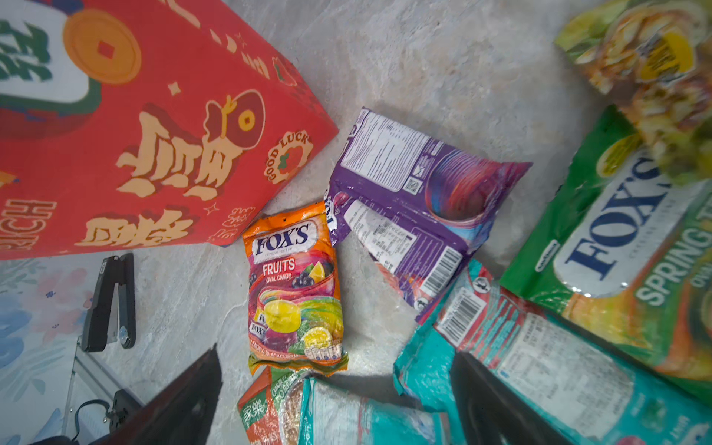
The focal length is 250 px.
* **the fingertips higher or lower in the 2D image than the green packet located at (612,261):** Lower.
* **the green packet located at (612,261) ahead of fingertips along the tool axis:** 0.06 meters.
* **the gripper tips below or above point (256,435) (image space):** Above.
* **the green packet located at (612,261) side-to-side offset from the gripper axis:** Right: 0.17 meters.
